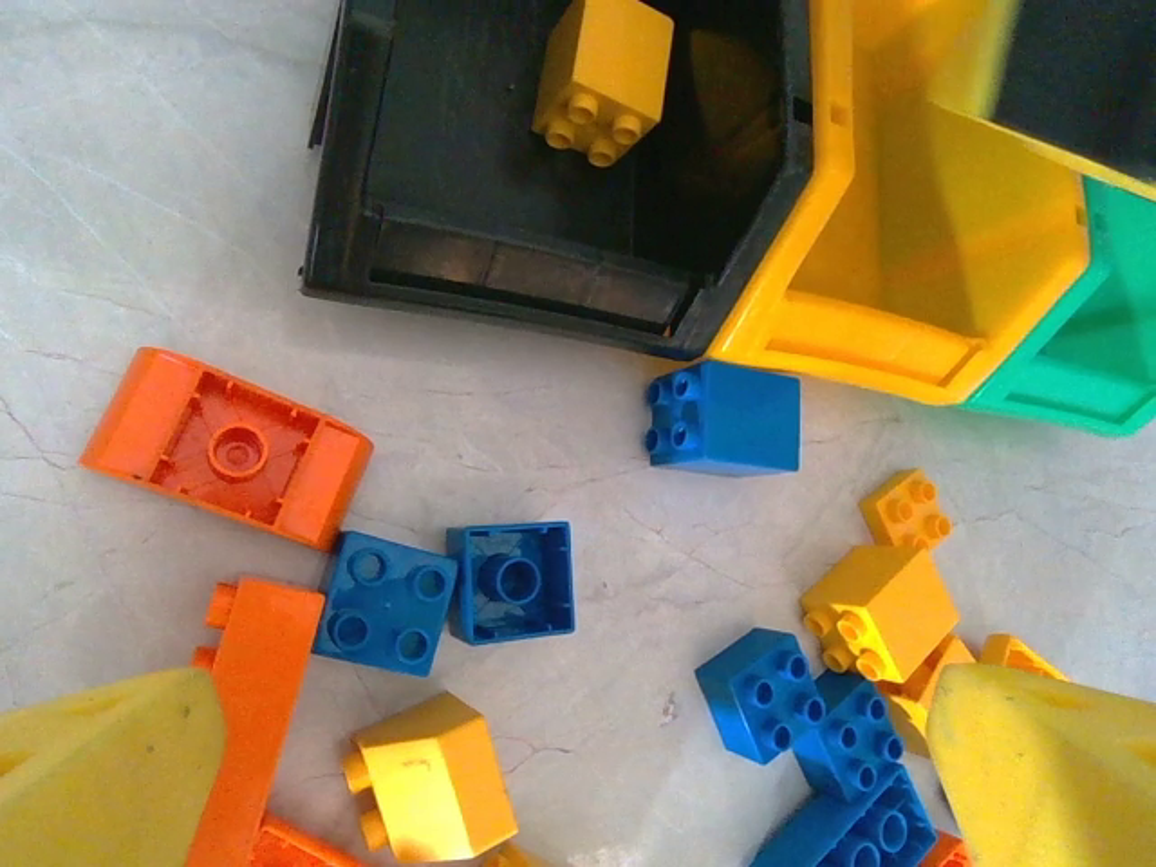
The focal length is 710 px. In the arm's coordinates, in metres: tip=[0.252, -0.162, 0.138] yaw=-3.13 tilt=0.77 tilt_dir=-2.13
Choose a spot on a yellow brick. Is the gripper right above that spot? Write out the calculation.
Yellow brick: at (600, 73)
Going straight down, the gripper lands at: (387, 636)
Offset right in the image ≈ 0.053 m
Offset up in the image ≈ 0.164 m
Image right, in the arm's axes = (cos(yaw), sin(yaw)) = (cos(-3.13), sin(-3.13)) = (-1.000, -0.012)
Image up, in the arm's axes = (-sin(yaw), cos(yaw)) = (0.012, -1.000)
Move = offset right · image right + offset up · image up = 0.053 · (-1.000, -0.012) + 0.164 · (0.012, -1.000) = (-0.051, -0.165) m
New position = tip + move = (0.252, -0.162) + (-0.051, -0.165) = (0.201, -0.327) m
Distance to move = √((-0.051)² + (-0.165)²) = 0.173 m
Lined up (within 0.02 m)? 0.173 ≥ 0.02, so no
